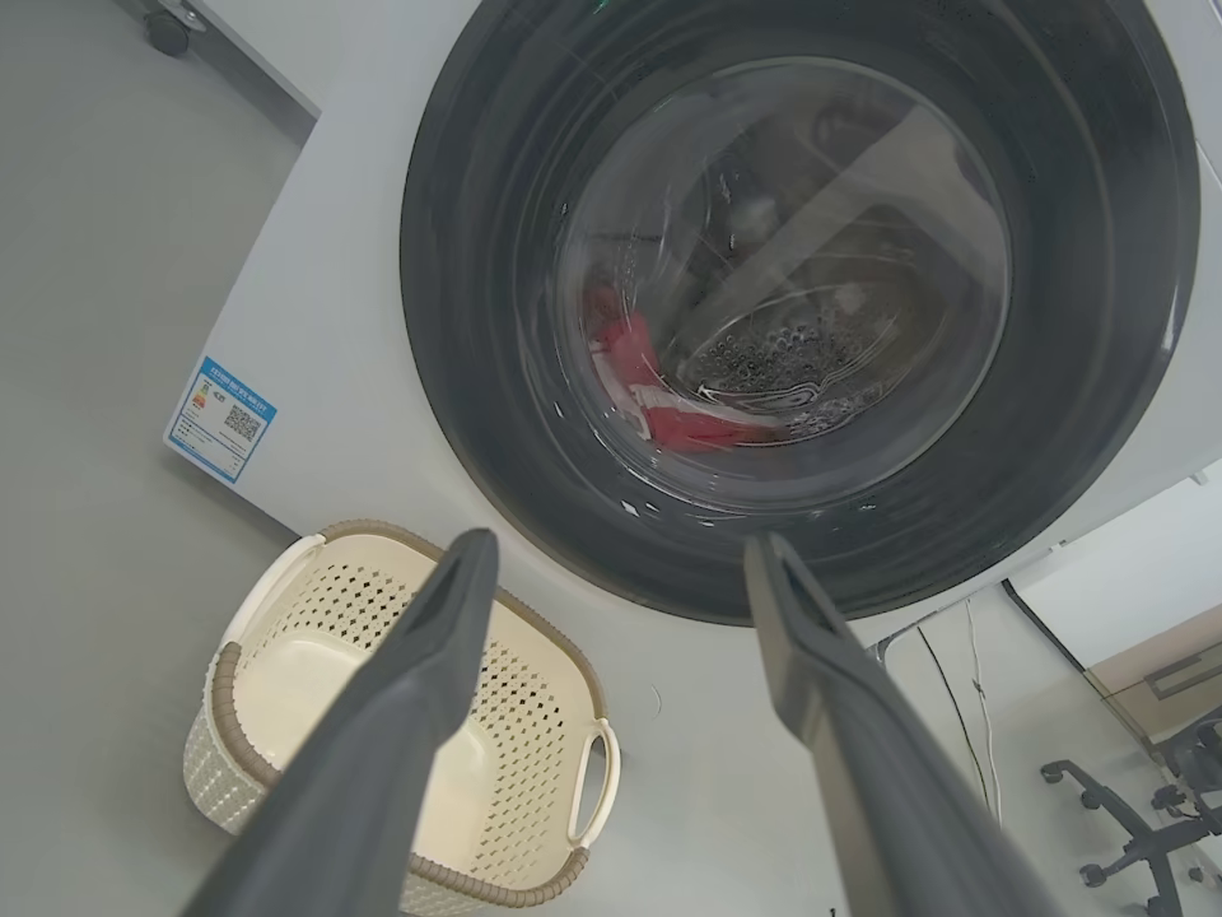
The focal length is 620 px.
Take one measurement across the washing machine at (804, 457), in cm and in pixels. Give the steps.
True size ≈ 73.1 cm
Edge pixels: (189, 457), (1216, 457)
Apparent size = 1216 − 189 = 1027 px
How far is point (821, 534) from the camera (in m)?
0.426
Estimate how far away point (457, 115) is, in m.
0.306
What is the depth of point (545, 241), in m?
0.382
